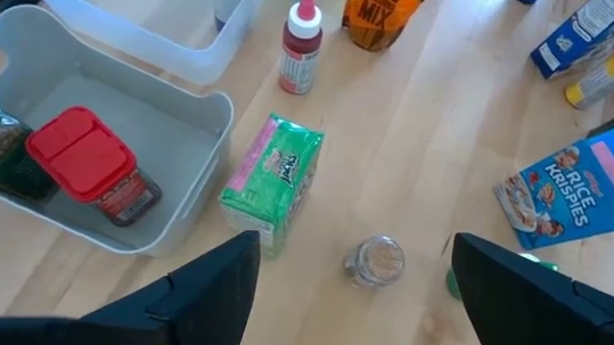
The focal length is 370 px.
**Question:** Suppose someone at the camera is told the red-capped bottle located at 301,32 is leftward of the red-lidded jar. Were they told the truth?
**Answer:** No.

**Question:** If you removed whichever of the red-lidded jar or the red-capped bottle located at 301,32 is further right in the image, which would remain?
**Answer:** The red-lidded jar.

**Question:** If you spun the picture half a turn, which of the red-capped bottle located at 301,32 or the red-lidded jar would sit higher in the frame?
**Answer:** The red-lidded jar.

